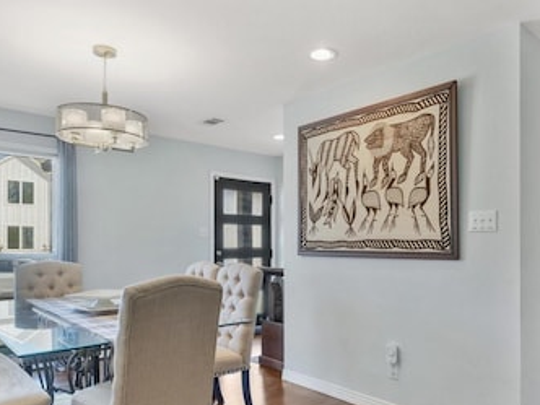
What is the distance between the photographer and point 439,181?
2.71 m

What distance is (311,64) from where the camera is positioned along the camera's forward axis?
3186 mm

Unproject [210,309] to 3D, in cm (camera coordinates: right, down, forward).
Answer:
(-26, 49, 208)

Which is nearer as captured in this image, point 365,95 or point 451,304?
point 451,304

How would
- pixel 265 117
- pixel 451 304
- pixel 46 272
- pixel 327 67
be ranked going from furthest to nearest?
1. pixel 265 117
2. pixel 46 272
3. pixel 327 67
4. pixel 451 304

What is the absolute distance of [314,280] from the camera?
3.60 metres

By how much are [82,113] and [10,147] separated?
2.07m

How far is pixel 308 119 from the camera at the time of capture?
149 inches

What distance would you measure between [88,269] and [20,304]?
1380mm

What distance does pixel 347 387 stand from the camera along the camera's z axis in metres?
3.24

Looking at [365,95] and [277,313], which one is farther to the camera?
[277,313]

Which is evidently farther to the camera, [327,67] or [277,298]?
[277,298]

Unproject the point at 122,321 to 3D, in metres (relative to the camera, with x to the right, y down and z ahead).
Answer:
(-0.57, 0.48, 1.87)

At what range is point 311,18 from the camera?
2562 millimetres

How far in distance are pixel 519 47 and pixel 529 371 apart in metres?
1.77

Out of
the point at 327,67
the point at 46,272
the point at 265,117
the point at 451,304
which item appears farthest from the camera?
the point at 265,117

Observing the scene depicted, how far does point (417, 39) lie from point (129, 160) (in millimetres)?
3484

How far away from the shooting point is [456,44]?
275 cm

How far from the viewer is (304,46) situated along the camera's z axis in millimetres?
2914

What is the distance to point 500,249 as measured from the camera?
95.5 inches

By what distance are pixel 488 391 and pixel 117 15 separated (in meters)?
2.87

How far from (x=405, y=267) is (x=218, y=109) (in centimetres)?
240

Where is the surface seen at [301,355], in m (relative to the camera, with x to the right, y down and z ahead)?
(0.27, 1.26, 3.68)
